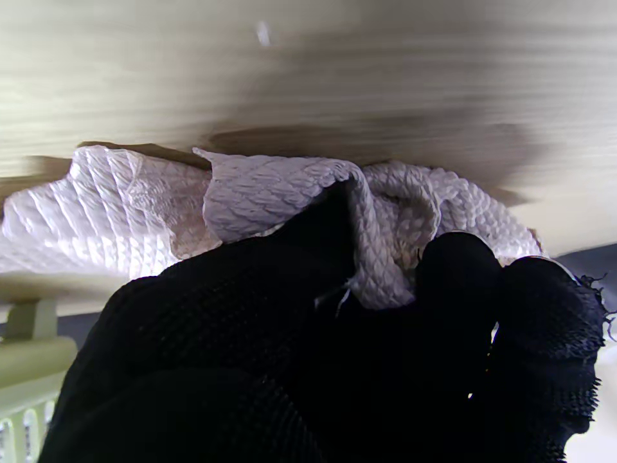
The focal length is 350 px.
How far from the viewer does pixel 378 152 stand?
89 mm

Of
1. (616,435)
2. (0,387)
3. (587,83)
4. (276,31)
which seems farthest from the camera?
(616,435)

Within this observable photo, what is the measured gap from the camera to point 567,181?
5.25 inches

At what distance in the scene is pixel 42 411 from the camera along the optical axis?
0.218m

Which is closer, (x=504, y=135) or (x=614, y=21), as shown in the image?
(x=614, y=21)

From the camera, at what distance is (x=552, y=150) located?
99 millimetres

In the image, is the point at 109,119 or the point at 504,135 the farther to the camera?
the point at 504,135

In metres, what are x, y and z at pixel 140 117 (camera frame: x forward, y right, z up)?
(0.061, -0.029, 0.020)

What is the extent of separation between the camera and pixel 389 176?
0.097 m

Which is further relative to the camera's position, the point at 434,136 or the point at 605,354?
the point at 605,354

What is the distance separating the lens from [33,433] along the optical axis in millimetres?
210

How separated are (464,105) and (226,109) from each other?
1.81 inches

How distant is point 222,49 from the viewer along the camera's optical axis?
0.156 ft

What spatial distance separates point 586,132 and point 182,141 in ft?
0.322

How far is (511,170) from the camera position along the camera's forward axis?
11.4 centimetres

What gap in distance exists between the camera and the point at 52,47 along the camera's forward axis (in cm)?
4.4

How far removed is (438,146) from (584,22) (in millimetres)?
39

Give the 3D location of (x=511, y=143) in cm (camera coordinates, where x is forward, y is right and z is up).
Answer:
(9.1, 5.3, 2.3)

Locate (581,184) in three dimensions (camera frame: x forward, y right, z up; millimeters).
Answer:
(140, 109, 19)

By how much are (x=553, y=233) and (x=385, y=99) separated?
28.9cm

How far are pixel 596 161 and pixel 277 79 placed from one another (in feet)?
0.370

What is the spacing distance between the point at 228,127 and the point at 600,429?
590mm

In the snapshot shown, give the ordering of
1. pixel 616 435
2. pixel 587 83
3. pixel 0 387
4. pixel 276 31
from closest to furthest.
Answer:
pixel 276 31
pixel 587 83
pixel 0 387
pixel 616 435
